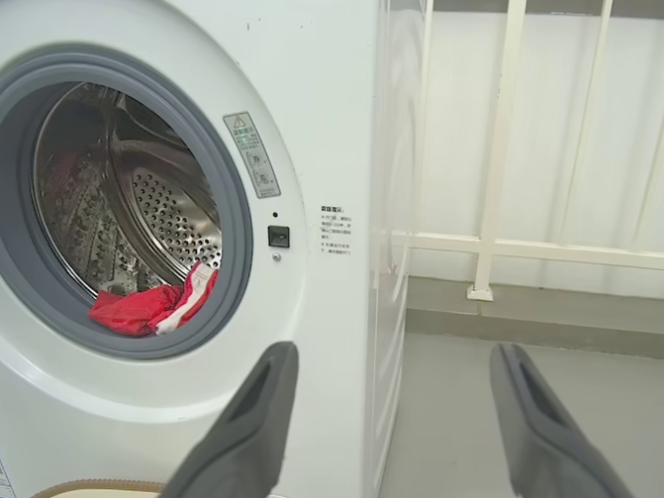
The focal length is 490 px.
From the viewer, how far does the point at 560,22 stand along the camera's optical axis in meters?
1.279

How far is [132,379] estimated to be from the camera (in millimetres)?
601

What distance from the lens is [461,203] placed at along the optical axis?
4.689 feet

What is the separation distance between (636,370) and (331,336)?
3.278 ft

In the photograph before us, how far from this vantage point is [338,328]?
1.617 feet

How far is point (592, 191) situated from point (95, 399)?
1.300 m

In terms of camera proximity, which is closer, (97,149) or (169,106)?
(169,106)

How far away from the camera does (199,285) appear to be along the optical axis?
2.011 ft

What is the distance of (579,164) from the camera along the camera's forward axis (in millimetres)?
1280

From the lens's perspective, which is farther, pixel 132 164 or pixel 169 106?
pixel 132 164

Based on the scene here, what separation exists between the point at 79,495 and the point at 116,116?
61.7 cm

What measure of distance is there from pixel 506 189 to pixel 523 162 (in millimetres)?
86

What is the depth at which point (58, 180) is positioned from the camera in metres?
0.823

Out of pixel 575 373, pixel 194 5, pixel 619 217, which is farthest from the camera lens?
pixel 619 217

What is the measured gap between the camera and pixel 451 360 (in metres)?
1.185

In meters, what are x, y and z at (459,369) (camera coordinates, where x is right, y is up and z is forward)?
(0.311, -0.294, 1.144)

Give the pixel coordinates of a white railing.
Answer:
[637,257]

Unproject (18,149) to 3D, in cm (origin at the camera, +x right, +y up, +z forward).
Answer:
(-36.2, 11.2, 61.0)
